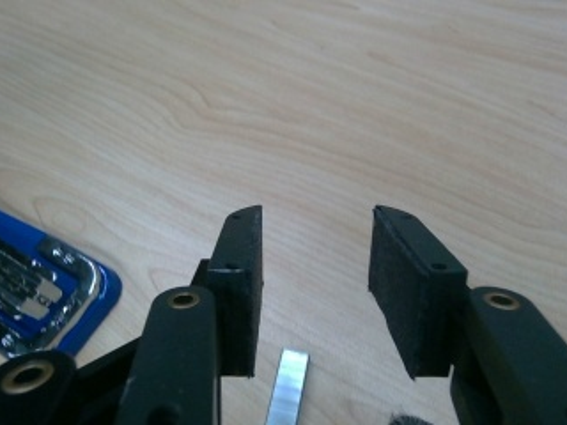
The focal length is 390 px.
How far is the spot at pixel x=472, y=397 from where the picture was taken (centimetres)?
Depth: 6.6 centimetres.
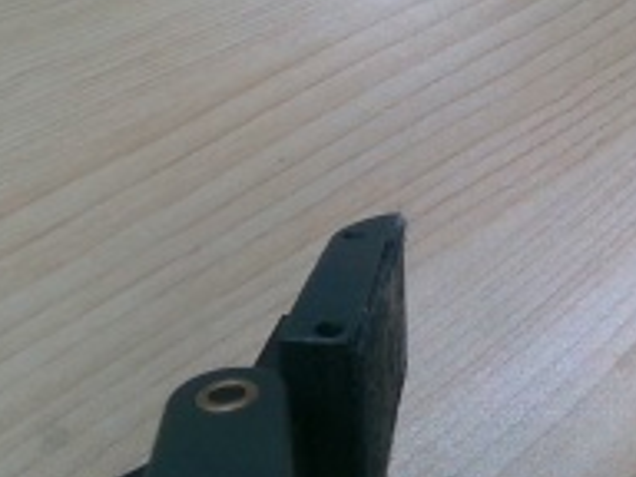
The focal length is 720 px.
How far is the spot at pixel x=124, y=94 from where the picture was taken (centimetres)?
Depth: 21.2 centimetres.
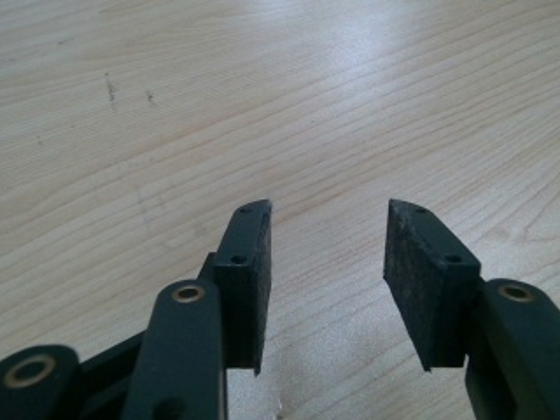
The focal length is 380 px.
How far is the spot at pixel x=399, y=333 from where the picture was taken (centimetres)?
Depth: 13.4 centimetres.
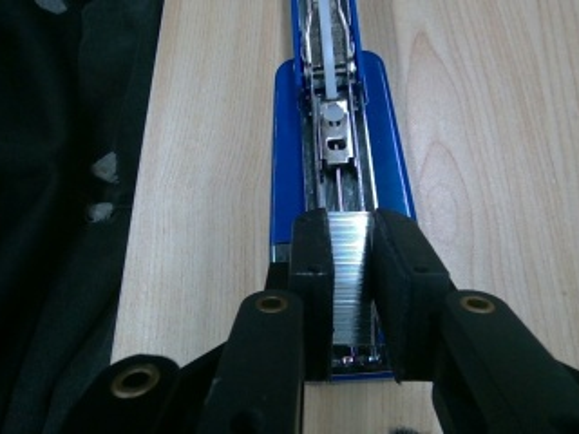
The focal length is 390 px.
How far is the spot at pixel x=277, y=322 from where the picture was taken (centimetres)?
Depth: 6.5 centimetres.
